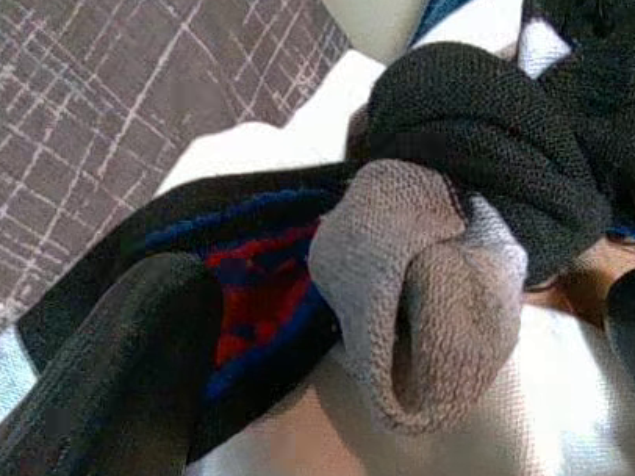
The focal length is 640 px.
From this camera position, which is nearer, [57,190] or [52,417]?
[52,417]

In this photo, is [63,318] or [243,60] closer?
[63,318]

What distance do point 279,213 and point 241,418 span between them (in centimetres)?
3.7

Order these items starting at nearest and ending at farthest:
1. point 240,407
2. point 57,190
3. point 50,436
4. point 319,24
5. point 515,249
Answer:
point 50,436, point 515,249, point 240,407, point 57,190, point 319,24

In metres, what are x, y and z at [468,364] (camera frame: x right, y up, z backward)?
(0.017, -0.014, -0.071)

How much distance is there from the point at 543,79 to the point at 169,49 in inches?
8.83

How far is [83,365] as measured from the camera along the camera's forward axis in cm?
6.9

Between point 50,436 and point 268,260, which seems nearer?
point 50,436

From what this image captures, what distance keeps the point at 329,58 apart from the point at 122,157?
127 mm

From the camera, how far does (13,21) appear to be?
0.837 feet

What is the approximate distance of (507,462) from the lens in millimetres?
95

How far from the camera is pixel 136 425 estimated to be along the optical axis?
7.1cm

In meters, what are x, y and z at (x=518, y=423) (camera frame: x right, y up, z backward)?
(0.032, -0.029, -0.098)

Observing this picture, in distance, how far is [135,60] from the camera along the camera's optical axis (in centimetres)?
28.0

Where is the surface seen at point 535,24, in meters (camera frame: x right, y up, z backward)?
(0.035, 0.034, -0.099)

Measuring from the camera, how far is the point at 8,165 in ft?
0.832

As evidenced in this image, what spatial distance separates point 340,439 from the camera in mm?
102

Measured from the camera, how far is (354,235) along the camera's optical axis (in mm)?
81

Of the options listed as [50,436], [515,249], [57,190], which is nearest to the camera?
[50,436]

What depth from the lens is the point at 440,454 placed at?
0.323 ft

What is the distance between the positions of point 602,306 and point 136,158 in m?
0.224

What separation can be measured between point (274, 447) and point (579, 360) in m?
0.052
